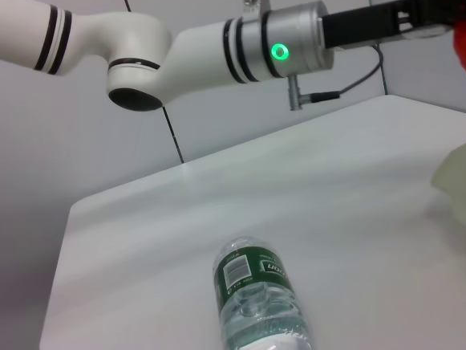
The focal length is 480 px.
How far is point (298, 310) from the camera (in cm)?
33.8
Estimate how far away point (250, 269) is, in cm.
36.6
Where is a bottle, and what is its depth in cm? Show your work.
Position in the image: (261, 315)
Edges: (217, 301), (293, 291)
Size in pixels = √((293 − 217)² + (301 − 291)²) = 77 px
Physical size ≈ 5.7 cm
Distance = focal length × physical size / size in pixels = 480 × 5.7 / 77 = 35.5 cm
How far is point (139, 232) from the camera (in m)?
0.633
